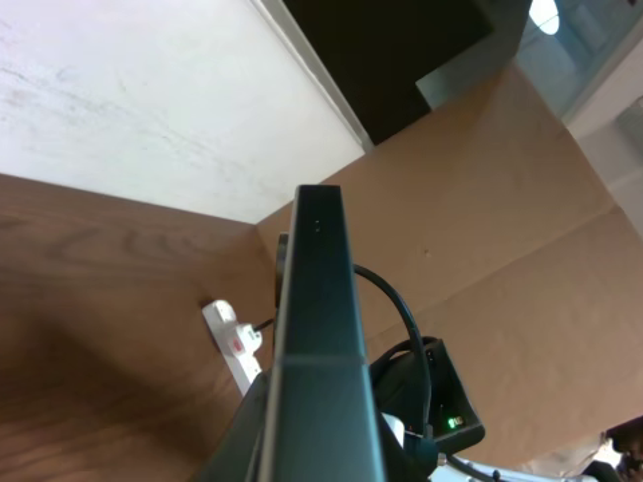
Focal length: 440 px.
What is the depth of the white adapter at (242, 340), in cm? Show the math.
True span ≈ 7.1 cm
Edges: (221, 351), (258, 332)
Apparent span = √((258 - 221)² + (351 - 332)²) = 42 px
Distance from the camera = focal length · true span / apparent span = 440 · 7.1 / 42 = 74.4 cm
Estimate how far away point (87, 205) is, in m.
0.634
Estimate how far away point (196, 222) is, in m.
0.916
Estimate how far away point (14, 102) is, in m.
0.433
